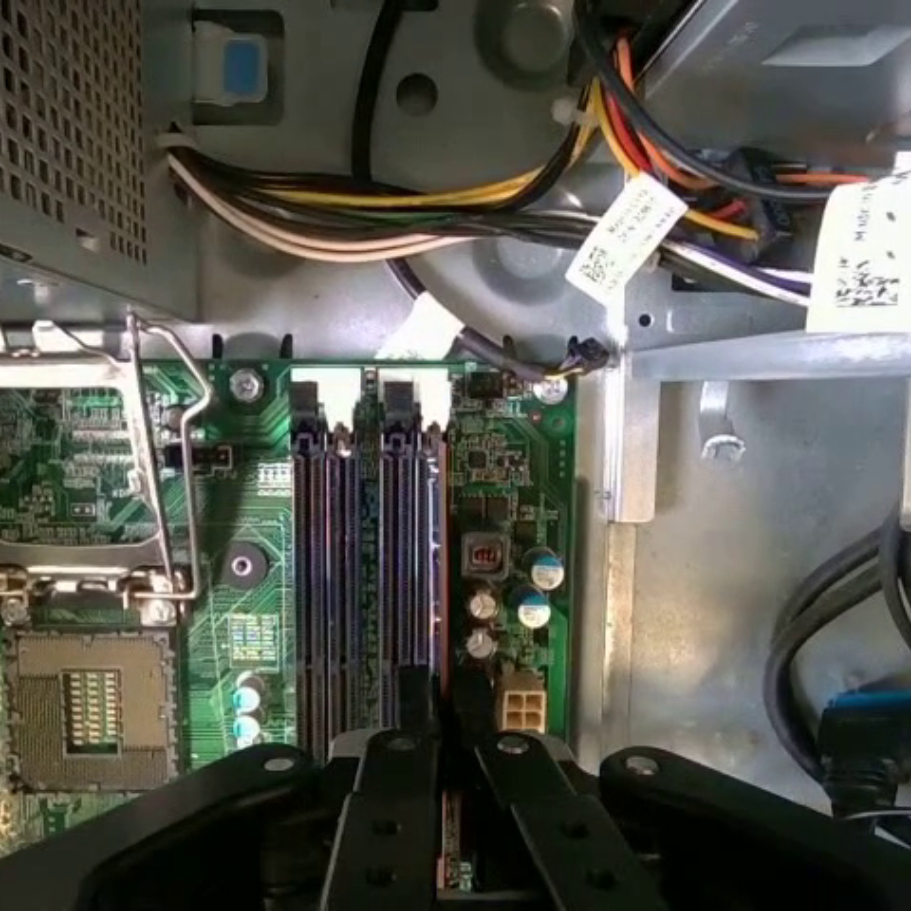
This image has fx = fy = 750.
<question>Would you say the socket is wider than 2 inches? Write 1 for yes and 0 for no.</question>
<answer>0</answer>
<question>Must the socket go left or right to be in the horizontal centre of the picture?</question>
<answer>right</answer>
